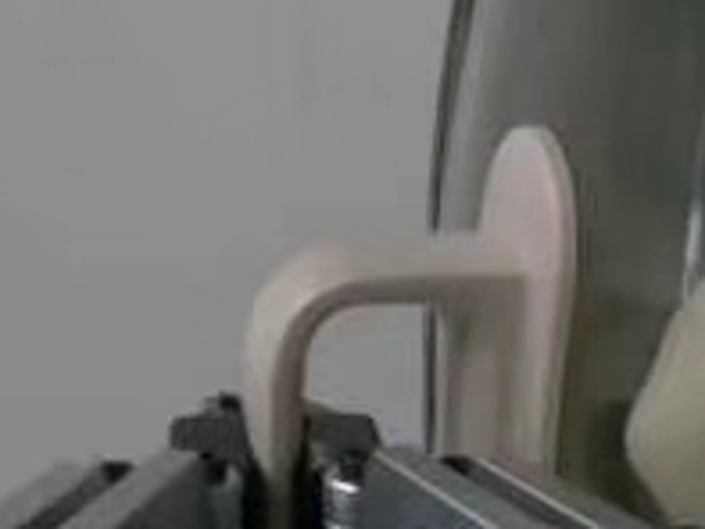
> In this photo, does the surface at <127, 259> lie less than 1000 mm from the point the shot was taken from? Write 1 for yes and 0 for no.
1
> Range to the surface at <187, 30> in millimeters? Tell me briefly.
Its depth is about 451 mm.
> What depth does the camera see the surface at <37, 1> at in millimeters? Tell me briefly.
439 mm from the camera.
